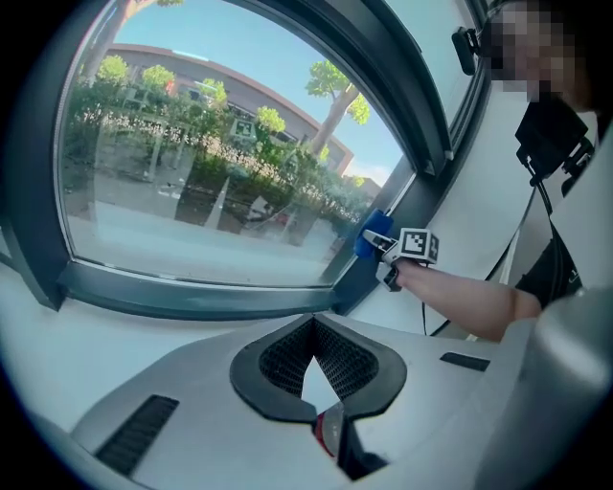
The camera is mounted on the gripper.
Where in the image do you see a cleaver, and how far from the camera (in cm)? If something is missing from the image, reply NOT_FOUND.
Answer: NOT_FOUND
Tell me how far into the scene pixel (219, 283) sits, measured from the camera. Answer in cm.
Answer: Somewhere near 35.7 cm.
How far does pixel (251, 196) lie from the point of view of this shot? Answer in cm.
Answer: That's 30.5 cm.
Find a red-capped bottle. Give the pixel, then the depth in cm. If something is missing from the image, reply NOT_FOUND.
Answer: NOT_FOUND
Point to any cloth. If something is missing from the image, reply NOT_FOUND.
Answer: (366, 244)
